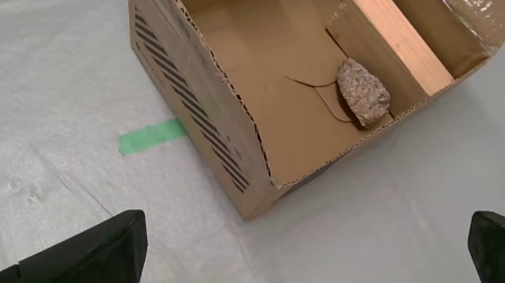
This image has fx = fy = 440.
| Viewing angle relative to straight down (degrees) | 25° |
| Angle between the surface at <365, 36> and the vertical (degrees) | 1° |
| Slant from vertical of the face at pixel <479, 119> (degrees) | 90° |
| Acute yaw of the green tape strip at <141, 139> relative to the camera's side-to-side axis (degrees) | 25° |
